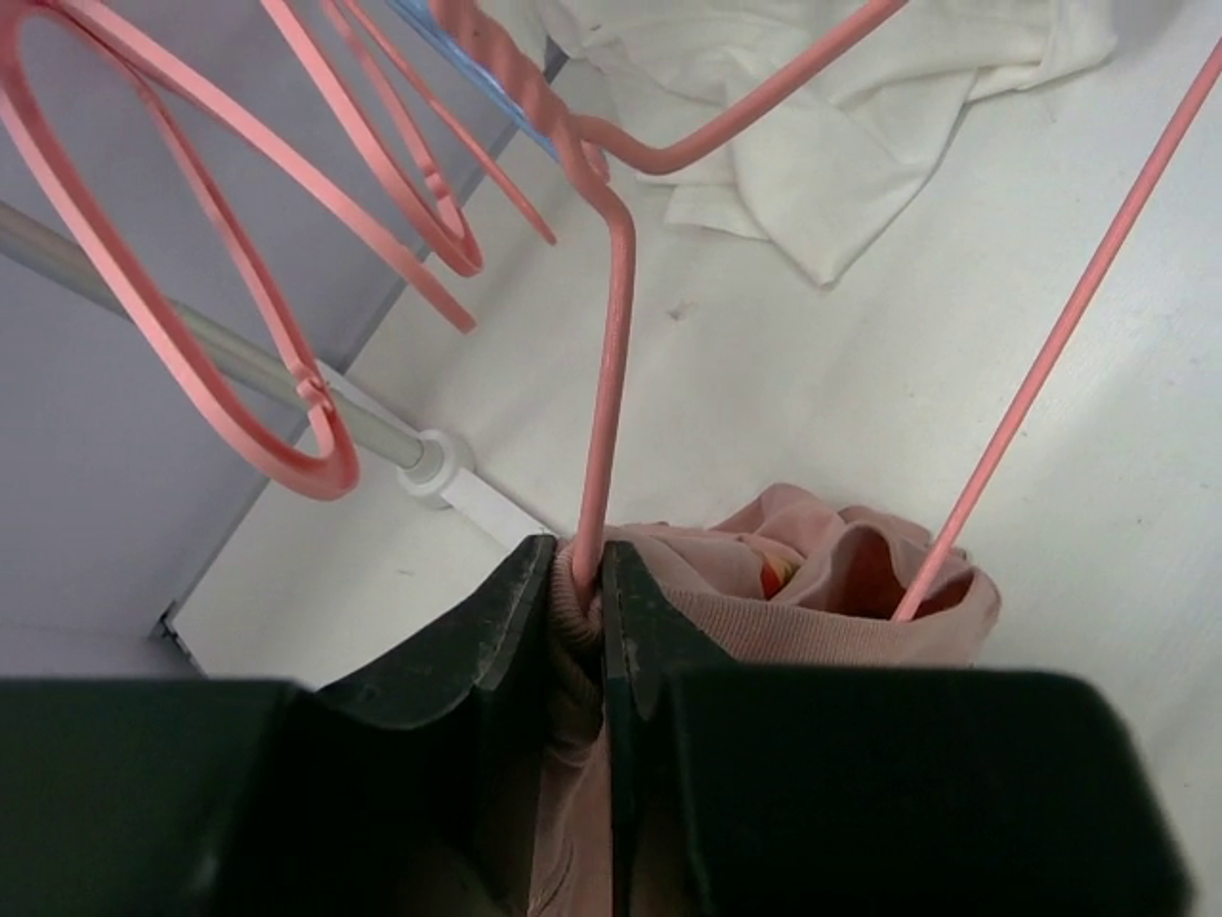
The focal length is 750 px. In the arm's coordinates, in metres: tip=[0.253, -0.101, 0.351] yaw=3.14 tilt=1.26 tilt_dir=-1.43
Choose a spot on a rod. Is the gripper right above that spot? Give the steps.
Rod: at (31, 243)
Where the gripper would land: (831, 676)
Error right in the image ≈ -0.269 m
Error up in the image ≈ 0.164 m
Image right, in the arm's axes = (cos(yaw), sin(yaw)) = (cos(3.14), sin(3.14)) = (-1.000, 0.002)
Image up, in the arm's axes = (-sin(yaw), cos(yaw)) = (-0.002, -1.000)
Move = error right × image right + error up × image up = -0.269 × (-1.000, 0.002) + 0.164 × (-0.002, -1.000) = (0.269, -0.165) m
Goal = tip + move = (0.253, -0.101) + (0.269, -0.165) = (0.522, -0.266) m
Length of the move = √(0.269² + (-0.165)²) = 0.316 m
Lined up (within 0.02 m)? 0.316 ≥ 0.02, so no
